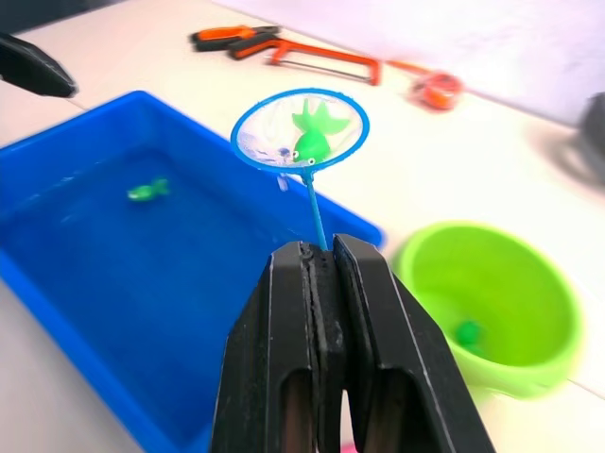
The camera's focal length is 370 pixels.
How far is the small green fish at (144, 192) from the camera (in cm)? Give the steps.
Physical size ~ 3.7 cm
Edge pixels: (130, 198), (167, 184)
Size in the image = sqrt((167 - 130)**2 + (198 - 184)**2) = 40 px
Depth = focal length * physical size / size in the image = 370 * 3.7 / 40 = 34.2 cm
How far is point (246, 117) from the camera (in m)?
0.210
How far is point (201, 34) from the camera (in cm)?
62.1
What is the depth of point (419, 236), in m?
0.259
